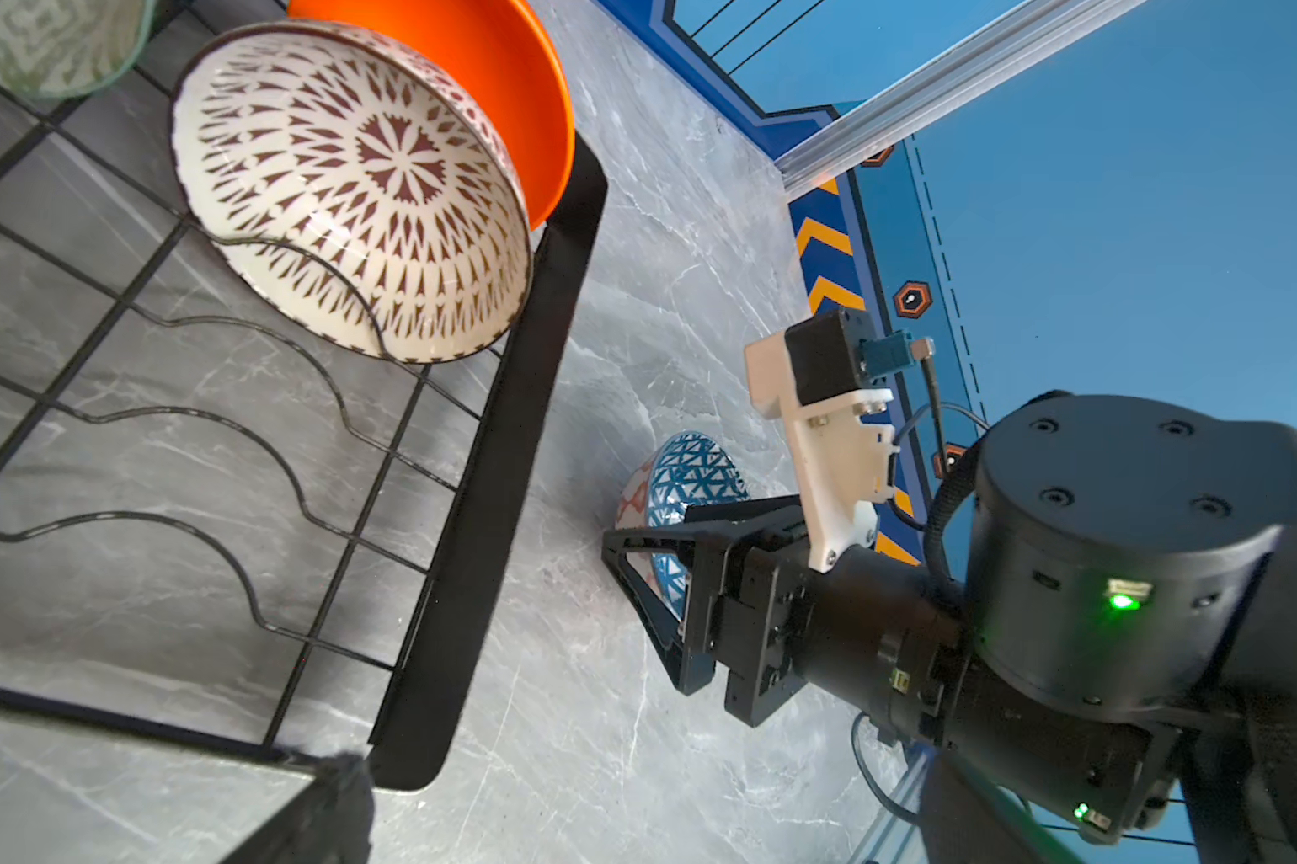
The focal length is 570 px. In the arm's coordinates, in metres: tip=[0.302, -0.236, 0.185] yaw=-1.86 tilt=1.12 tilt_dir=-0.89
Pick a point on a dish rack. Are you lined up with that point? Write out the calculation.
Dish rack: pixel (461, 571)
Where the gripper would land if it went straight down: (263, 745)
Offset right in the image ≈ 0.039 m
Offset up in the image ≈ 0.057 m
Image right, in the arm's axes = (cos(yaw), sin(yaw)) = (cos(-1.86), sin(-1.86)) = (-0.285, -0.958)
Image up, in the arm's axes = (-sin(yaw), cos(yaw)) = (0.958, -0.285)
Move = offset right * image right + offset up * image up = 0.039 * (-0.285, -0.958) + 0.057 * (0.958, -0.285) = (0.043, -0.054) m
New position = tip + move = (0.302, -0.236) + (0.043, -0.054) = (0.345, -0.290) m
Distance to move = sqrt(0.043^2 + (-0.054)^2) = 0.069 m
Lined up (within 0.02 m)? 0.069 >= 0.02, so no
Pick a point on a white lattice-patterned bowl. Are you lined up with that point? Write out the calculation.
White lattice-patterned bowl: pixel (337, 150)
Where the gripper would land if it went straight down: (263, 745)
Offset right in the image ≈ -0.032 m, ignoring height (the point only appears right of the landing spot because of the viewpoint)
Offset up in the image ≈ 0.197 m
Image right, in the arm's axes = (cos(yaw), sin(yaw)) = (cos(-1.86), sin(-1.86)) = (-0.285, -0.958)
Image up, in the arm's axes = (-sin(yaw), cos(yaw)) = (0.958, -0.285)
Move = offset right * image right + offset up * image up = -0.032 * (-0.285, -0.958) + 0.197 * (0.958, -0.285) = (0.198, -0.025) m
New position = tip + move = (0.302, -0.236) + (0.198, -0.025) = (0.500, -0.261) m
Distance to move = sqrt(0.198^2 + (-0.025)^2) = 0.200 m
Lined up (within 0.02 m)? 0.200 >= 0.02, so no
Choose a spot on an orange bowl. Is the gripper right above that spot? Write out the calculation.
Orange bowl: pixel (449, 10)
Where the gripper would land if it went straight down: (263, 745)
Offset right in the image ≈ -0.017 m, ignoring height (the point only appears right of the landing spot because of the viewpoint)
Offset up in the image ≈ 0.247 m
Image right, in the arm's axes = (cos(yaw), sin(yaw)) = (cos(-1.86), sin(-1.86)) = (-0.285, -0.958)
Image up, in the arm's axes = (-sin(yaw), cos(yaw)) = (0.958, -0.285)
Move = offset right * image right + offset up * image up = -0.017 * (-0.285, -0.958) + 0.247 * (0.958, -0.285) = (0.241, -0.054) m
New position = tip + move = (0.302, -0.236) + (0.241, -0.054) = (0.543, -0.290) m
Distance to move = sqrt(0.241^2 + (-0.054)^2) = 0.247 m
Lined up (within 0.02 m)? 0.247 >= 0.02, so no
